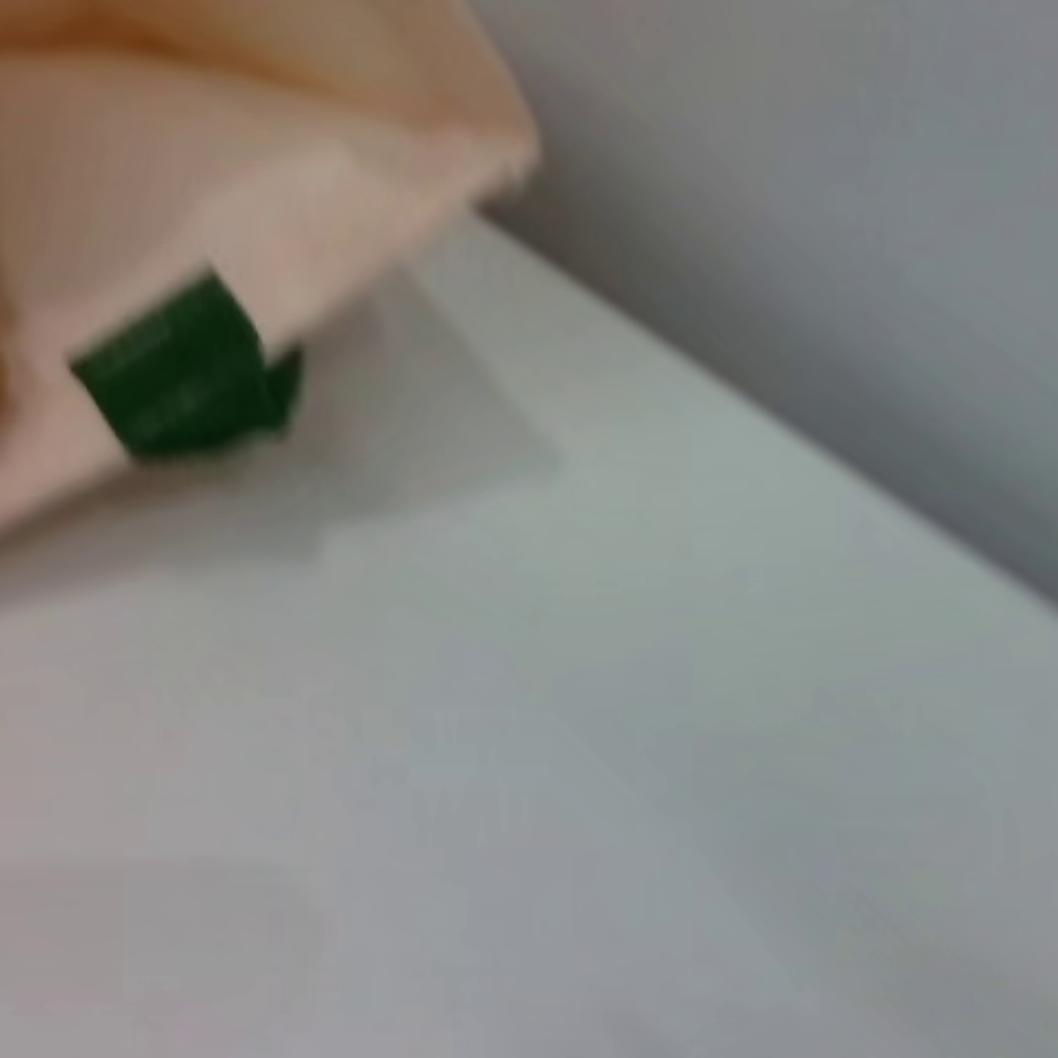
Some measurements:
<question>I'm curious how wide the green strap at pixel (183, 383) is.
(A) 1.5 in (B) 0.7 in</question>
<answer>A</answer>
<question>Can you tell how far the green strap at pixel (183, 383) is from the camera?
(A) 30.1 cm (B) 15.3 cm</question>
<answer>A</answer>
